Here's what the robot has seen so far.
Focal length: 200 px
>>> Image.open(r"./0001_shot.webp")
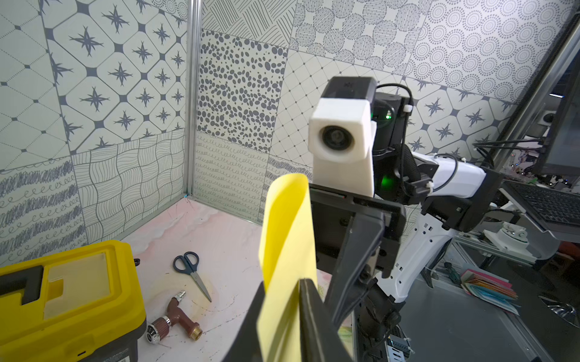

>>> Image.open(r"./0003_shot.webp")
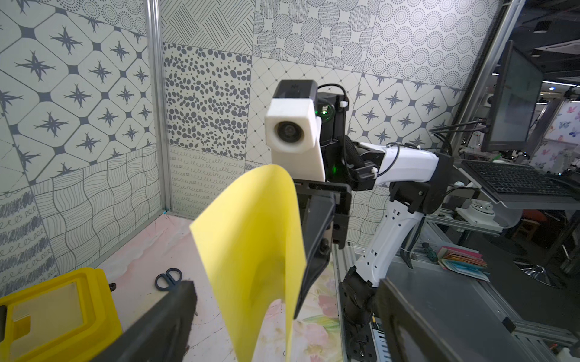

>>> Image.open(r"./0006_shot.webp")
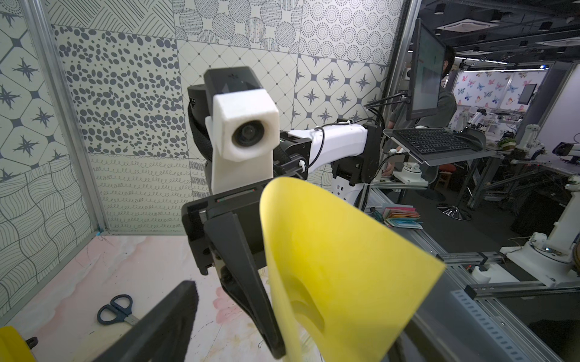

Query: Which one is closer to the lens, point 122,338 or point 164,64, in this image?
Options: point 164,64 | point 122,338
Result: point 122,338
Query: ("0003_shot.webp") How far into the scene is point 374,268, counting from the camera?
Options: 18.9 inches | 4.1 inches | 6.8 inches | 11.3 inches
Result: 18.9 inches
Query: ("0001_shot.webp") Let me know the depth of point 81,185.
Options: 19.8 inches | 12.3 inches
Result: 19.8 inches
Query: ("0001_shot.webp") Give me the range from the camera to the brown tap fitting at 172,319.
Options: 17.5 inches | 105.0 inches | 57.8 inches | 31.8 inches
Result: 17.5 inches
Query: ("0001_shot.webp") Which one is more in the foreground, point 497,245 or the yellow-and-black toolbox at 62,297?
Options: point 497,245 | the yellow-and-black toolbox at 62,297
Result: the yellow-and-black toolbox at 62,297
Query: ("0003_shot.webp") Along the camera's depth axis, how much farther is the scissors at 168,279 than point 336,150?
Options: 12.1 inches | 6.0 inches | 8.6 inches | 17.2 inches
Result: 12.1 inches
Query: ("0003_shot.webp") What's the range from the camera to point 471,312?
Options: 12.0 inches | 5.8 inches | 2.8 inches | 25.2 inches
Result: 25.2 inches
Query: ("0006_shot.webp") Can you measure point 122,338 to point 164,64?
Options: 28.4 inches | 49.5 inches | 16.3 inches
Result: 28.4 inches
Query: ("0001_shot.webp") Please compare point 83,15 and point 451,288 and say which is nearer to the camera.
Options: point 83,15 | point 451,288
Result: point 83,15
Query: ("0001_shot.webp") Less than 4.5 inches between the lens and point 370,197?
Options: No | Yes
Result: No
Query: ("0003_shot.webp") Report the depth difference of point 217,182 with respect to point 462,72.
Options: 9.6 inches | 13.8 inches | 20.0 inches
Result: 9.6 inches
